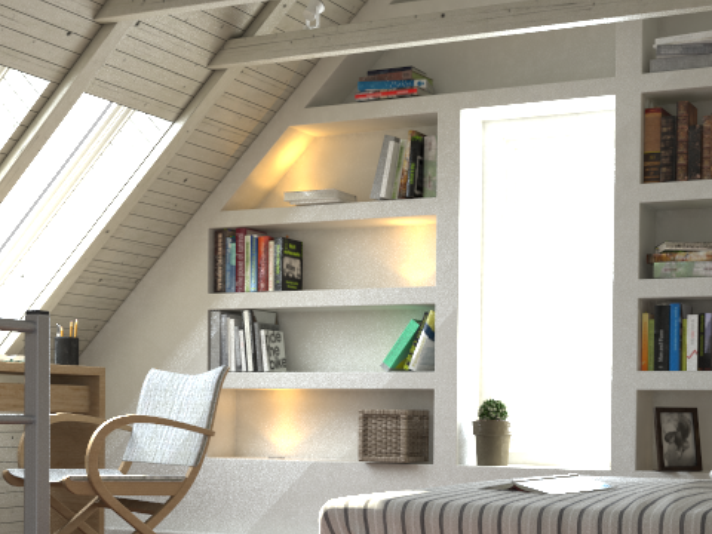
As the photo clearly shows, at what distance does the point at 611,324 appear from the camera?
16.0ft

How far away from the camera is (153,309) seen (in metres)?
5.56

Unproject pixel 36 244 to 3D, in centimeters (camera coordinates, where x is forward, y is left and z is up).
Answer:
(525, 124, 8)

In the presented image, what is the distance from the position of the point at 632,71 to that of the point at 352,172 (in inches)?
50.2

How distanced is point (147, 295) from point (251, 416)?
2.17ft

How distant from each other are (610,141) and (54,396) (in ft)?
7.48

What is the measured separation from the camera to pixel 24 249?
5275 millimetres

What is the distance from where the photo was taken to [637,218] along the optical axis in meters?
4.56

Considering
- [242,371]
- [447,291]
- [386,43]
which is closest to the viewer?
[386,43]

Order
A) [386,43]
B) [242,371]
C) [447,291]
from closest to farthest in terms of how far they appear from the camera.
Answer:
[386,43] < [447,291] < [242,371]

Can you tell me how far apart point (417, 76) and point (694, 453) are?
1.79m

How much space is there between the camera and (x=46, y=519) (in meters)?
2.42

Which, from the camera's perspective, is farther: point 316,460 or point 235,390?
point 235,390

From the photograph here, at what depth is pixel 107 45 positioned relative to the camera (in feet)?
14.5

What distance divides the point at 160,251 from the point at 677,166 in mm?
2181

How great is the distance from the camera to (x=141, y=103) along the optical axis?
4.79 metres

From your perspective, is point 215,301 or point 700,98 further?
point 215,301

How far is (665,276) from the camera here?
177 inches

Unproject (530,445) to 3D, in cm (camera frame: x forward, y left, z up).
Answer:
(497, -67, -69)

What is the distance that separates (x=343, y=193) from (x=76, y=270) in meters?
1.07

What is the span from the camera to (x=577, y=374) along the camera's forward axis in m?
4.99

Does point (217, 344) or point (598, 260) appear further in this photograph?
point (217, 344)

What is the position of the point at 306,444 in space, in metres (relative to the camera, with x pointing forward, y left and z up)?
(5.37, 0.21, -0.73)
